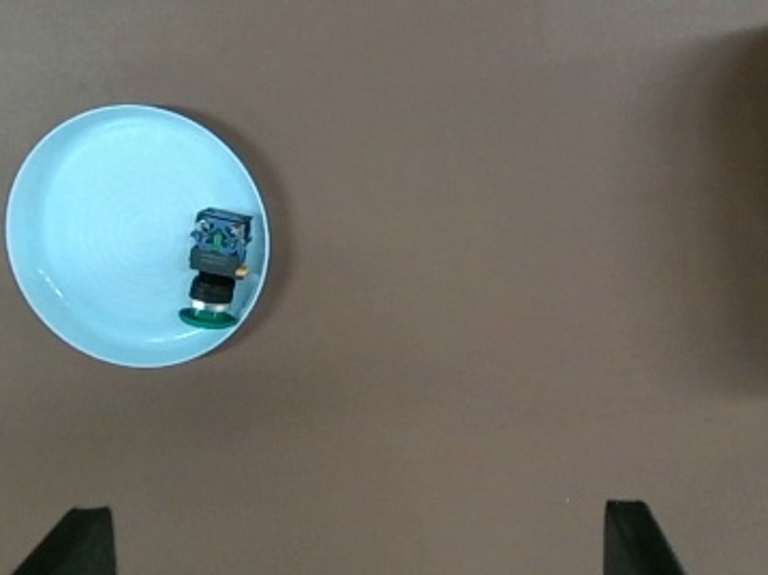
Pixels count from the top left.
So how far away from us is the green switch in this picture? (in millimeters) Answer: Around 558mm
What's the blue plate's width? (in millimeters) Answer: Around 187mm
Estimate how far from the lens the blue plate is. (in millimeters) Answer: Around 587mm
